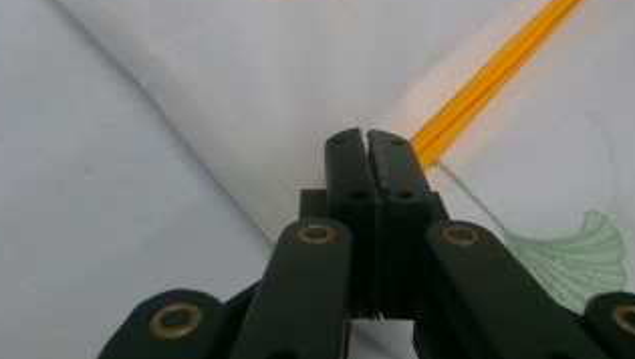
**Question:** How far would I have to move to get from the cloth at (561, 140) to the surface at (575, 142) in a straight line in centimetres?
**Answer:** around 0.5 cm

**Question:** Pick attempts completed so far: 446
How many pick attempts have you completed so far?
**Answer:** 446 pick attempts

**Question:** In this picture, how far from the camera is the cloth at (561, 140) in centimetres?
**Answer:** around 14.5 cm

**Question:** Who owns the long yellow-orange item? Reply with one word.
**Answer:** Unknown

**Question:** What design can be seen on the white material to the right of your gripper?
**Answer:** It has a green fan-shaped leaf with a thin stem.

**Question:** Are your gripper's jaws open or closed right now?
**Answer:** Closed, or very nearly

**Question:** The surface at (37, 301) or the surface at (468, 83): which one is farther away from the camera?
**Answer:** the surface at (468, 83)

